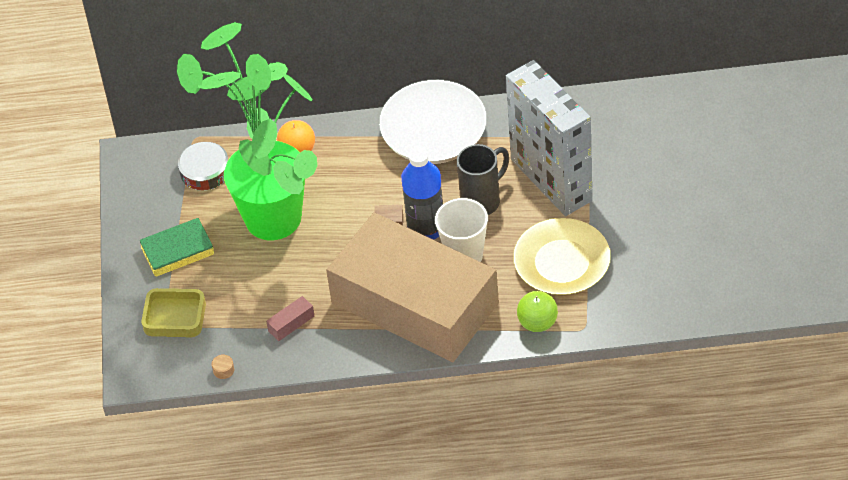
<question>Say the depth of point 357,273. Answer in centimetres.</question>
<answer>Approximately 394 cm.</answer>
<question>Could you estimate how far the can at 203,166 is from the camera? Answer in centimetres.</question>
<answer>Approximately 417 cm.</answer>
<question>Next: the bottle at 421,193 or point 194,469, which is closer to the camera?</question>
<answer>The bottle at 421,193.</answer>
<question>Compute the depth of the sponge at 176,247 in camera coordinates. Answer in centimetres.</question>
<answer>Approximately 408 cm.</answer>
<question>What is the distance between the camera and the tray at 173,312? Answer in centimetres.</question>
<answer>Approximately 403 cm.</answer>
<question>Depth-wise, point 453,282 or point 432,385: which comes first?</question>
<answer>Point 453,282.</answer>
<question>Find the depth of point 579,205. Answer in centimetres.</question>
<answer>Approximately 410 cm.</answer>
